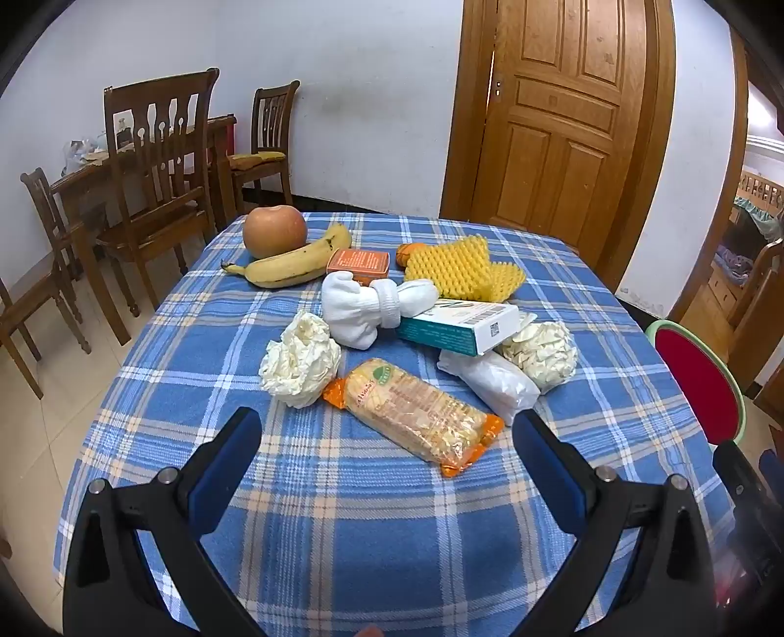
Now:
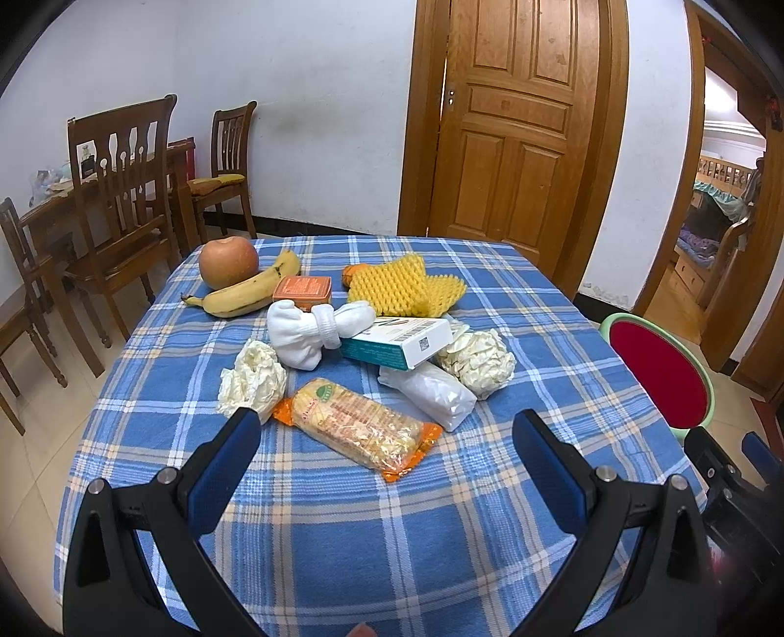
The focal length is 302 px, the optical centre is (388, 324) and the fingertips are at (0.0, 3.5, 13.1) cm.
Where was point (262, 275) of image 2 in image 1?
[312, 246]
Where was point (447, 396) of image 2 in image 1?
[515, 387]
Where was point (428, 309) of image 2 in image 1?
[490, 295]
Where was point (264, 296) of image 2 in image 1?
[314, 268]
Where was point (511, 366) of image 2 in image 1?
[575, 361]
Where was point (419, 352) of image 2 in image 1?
[489, 337]
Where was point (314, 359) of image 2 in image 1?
[370, 338]
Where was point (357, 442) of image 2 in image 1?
[418, 431]
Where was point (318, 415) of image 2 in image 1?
[375, 399]
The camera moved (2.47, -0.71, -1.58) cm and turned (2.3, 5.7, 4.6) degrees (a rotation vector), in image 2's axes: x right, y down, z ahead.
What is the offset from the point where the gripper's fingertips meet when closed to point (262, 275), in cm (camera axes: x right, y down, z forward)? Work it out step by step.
In image 1: (312, 246)
Lens distortion: too large to triangulate
Estimated depth ≈ 29.5 cm
Right of the camera ≈ -13.3 cm
Down from the camera ≈ -5.2 cm
Offset = (right, down, depth) − fingertips = (-13.3, -5.2, 29.5) − (0.0, 3.5, 13.1) = (-13.3, -8.7, 16.4) cm
Would the fingertips close on that exact spot? no
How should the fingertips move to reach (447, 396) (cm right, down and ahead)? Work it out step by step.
In image 1: (515, 387)
Lens distortion: too large to triangulate
Estimated depth ≈ 19.2 cm
Right of the camera = (x − centre x) × depth ÷ focal length = (447 − 388) × 19.2 ÷ 302 = 3.8 cm
Down from the camera = (y − centre y) × depth ÷ focal length = (396 − 324) × 19.2 ÷ 302 = 4.6 cm
Offset = (right, down, depth) − fingertips = (3.8, 4.6, 19.2) − (0.0, 3.5, 13.1) = (3.8, 1.1, 6.1) cm
Would the fingertips close on that exact spot? no
